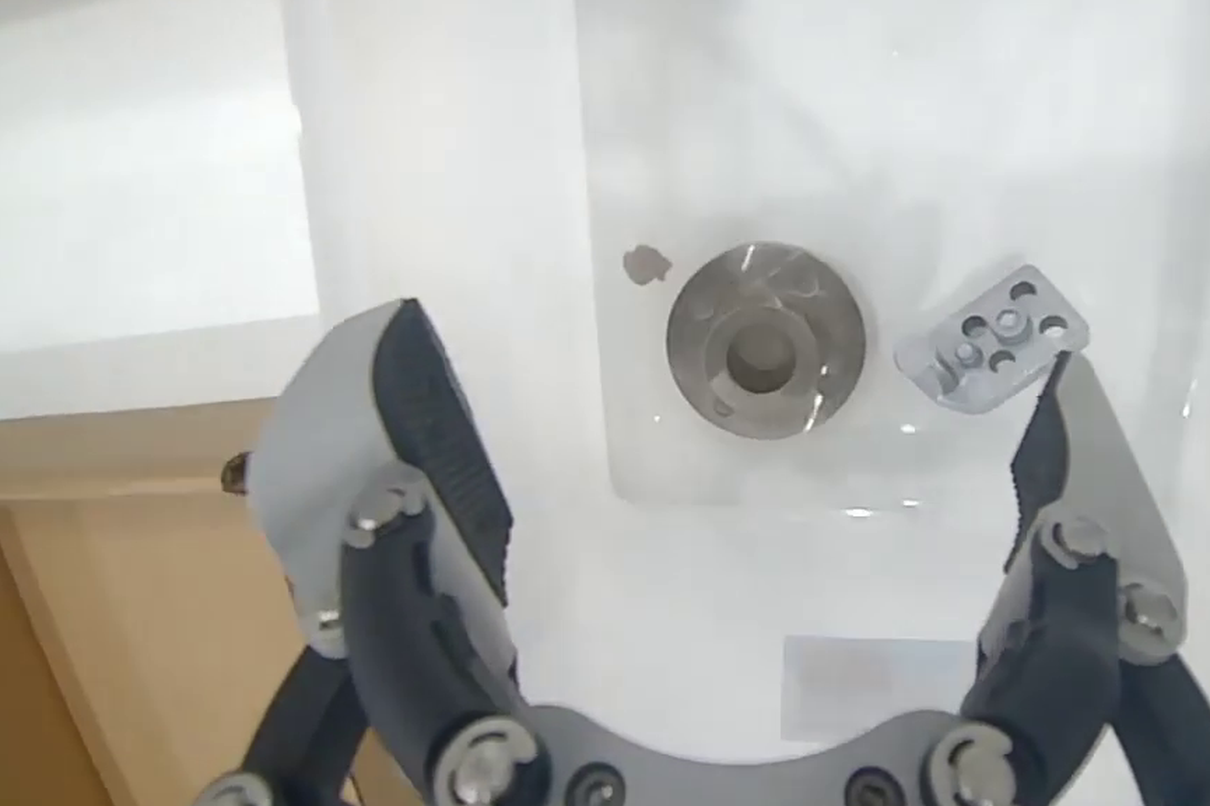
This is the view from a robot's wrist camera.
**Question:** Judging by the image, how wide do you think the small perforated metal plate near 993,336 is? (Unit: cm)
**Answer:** Roughly 2.9cm

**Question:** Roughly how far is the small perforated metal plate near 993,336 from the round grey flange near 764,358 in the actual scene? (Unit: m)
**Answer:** Roughly 0.062m

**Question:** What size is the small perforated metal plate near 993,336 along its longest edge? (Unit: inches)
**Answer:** Roughly 1.8in

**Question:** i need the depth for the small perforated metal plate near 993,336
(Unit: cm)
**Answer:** Roughly 18.1cm

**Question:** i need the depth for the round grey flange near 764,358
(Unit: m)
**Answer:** Roughly 0.189m

